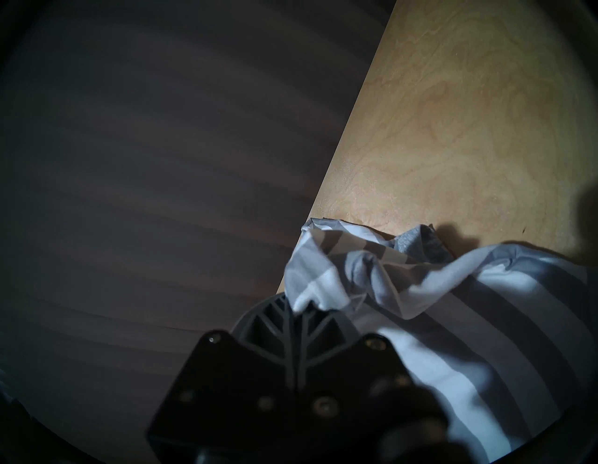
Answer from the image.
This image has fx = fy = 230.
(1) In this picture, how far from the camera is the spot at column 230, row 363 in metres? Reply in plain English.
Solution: The camera sees the spot at column 230, row 363 at a depth of 0.065 meters.
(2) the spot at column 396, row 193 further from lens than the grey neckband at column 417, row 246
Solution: yes
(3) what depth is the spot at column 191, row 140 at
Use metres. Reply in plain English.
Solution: From where the picture was taken, the spot at column 191, row 140 is about 0.661 meters away.
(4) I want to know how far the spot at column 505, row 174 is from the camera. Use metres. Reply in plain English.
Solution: Along the camera's viewing axis, the spot at column 505, row 174 is 0.119 meters out.
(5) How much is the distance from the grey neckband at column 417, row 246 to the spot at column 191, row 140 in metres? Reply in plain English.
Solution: The grey neckband at column 417, row 246 and the spot at column 191, row 140 are 0.709 meters apart.
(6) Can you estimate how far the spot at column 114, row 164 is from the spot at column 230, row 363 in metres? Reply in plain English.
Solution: Measured point to point, the spot at column 230, row 363 and the spot at column 114, row 164 are 0.791 meters apart.
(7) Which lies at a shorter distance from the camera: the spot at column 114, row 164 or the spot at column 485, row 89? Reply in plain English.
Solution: Weighing the spot at column 114, row 164 against the spot at column 485, row 89 for camera distance, the nearer is the spot at column 485, row 89.
